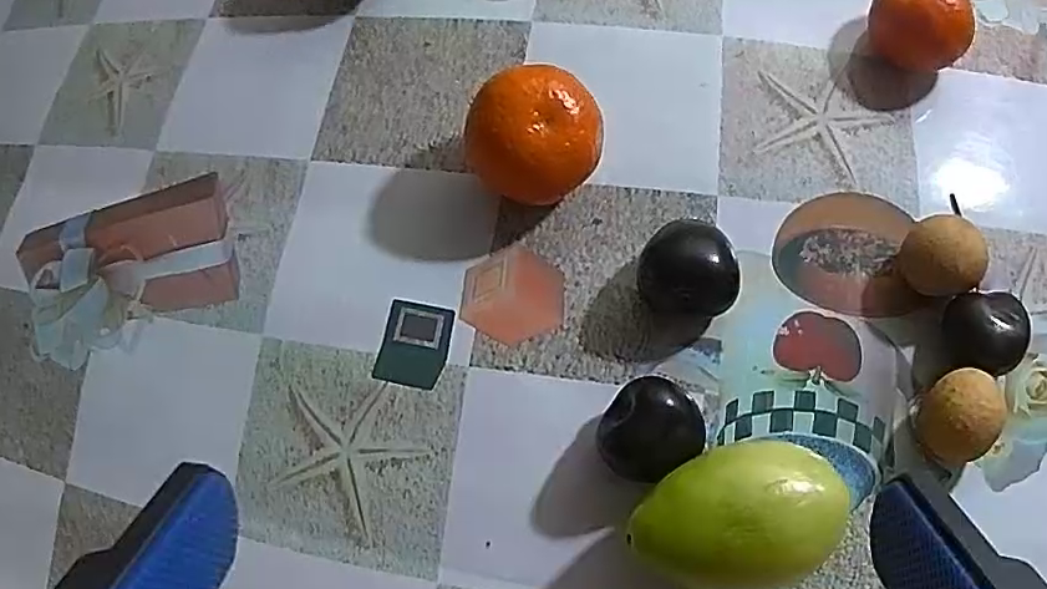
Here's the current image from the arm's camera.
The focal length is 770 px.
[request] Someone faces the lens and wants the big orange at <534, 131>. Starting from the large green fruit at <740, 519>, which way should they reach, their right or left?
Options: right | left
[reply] right
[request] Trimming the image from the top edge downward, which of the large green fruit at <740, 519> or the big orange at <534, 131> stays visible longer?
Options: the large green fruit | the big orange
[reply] the large green fruit
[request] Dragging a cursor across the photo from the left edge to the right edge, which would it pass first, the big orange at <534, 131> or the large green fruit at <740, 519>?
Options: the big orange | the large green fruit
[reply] the big orange
